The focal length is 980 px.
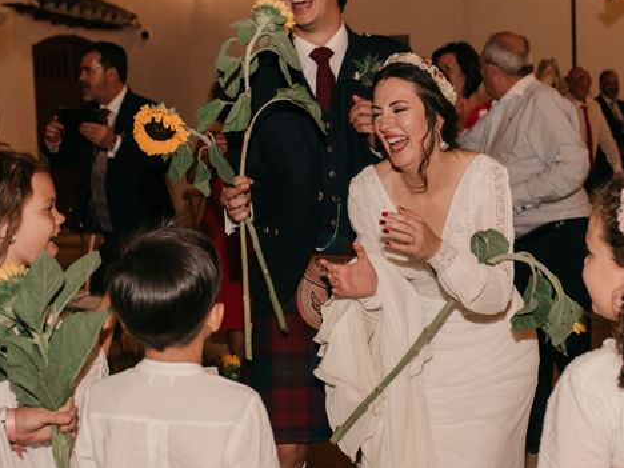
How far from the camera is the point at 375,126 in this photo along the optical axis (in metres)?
2.85

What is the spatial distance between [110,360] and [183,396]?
12.7 ft

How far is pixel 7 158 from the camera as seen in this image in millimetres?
2579

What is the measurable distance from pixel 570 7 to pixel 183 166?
978 centimetres

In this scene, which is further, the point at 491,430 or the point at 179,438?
the point at 491,430

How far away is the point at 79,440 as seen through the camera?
1.97 m

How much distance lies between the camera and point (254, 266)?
129 inches

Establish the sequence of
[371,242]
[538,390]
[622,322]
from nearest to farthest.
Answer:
[622,322] < [371,242] < [538,390]

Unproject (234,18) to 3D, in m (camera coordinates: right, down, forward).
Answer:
(-0.97, -2.68, 12.16)

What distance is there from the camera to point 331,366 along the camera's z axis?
277 centimetres

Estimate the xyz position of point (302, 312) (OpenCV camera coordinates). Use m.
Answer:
(-0.03, 0.25, 3.10)

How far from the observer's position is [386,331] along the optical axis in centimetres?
276

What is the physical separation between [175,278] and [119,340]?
3868 millimetres

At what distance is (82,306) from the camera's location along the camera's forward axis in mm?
3080

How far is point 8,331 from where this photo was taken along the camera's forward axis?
6.69 feet

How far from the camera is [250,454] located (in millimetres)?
1822

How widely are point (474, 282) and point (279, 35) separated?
0.82m

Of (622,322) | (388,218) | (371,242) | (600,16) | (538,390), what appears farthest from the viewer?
(600,16)

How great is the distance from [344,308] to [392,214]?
0.46 metres

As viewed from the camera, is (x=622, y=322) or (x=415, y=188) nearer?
(x=622, y=322)

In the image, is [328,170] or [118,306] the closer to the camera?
[118,306]

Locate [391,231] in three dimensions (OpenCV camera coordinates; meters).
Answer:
(0.20, -0.01, 2.44)

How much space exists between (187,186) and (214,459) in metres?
10.4
